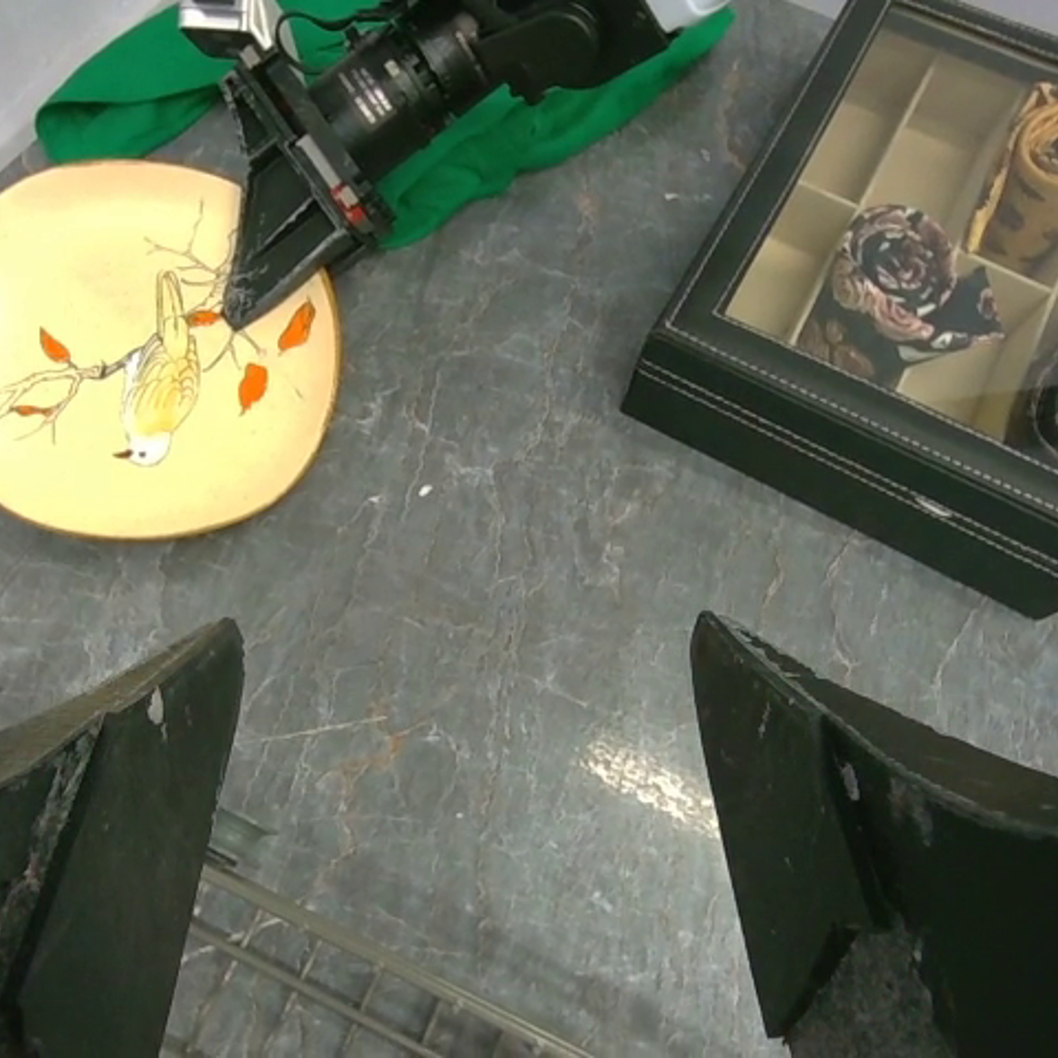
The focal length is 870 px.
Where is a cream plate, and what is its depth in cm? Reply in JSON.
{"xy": [93, 391], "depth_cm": 45.1}
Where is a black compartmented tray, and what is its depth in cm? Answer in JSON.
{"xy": [911, 331], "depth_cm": 43.7}
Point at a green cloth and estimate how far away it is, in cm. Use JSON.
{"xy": [150, 82], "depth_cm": 54.8}
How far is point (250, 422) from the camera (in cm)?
45.3
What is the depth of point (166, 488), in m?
0.437
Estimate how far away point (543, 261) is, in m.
0.533
